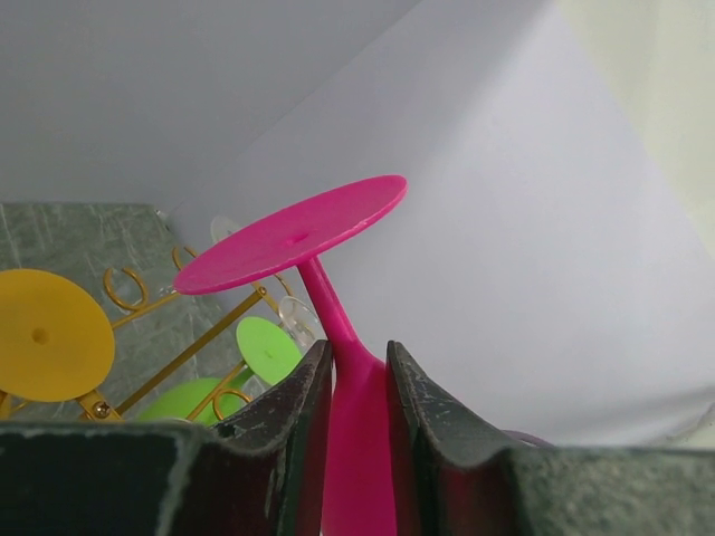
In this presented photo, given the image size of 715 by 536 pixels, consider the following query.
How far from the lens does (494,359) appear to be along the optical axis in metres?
0.879

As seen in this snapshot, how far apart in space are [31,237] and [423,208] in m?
0.666

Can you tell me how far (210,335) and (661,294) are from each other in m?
0.786

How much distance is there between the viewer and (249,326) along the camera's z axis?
0.378m

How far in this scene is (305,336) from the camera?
1.467 ft

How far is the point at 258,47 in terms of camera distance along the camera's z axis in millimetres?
683

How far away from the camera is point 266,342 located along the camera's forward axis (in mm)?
384

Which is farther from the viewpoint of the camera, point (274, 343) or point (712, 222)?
point (712, 222)

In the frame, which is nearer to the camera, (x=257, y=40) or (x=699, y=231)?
(x=257, y=40)

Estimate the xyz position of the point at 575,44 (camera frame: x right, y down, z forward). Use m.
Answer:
(0.388, -0.401, 0.765)

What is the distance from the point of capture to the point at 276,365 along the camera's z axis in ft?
1.233

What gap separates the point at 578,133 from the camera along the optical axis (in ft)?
2.577

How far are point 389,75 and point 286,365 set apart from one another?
2.170 ft

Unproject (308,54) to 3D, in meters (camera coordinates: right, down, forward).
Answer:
(-0.085, -0.390, 0.782)

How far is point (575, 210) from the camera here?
2.641 feet

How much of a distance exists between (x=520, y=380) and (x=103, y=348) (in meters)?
0.802

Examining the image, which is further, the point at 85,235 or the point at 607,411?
the point at 607,411
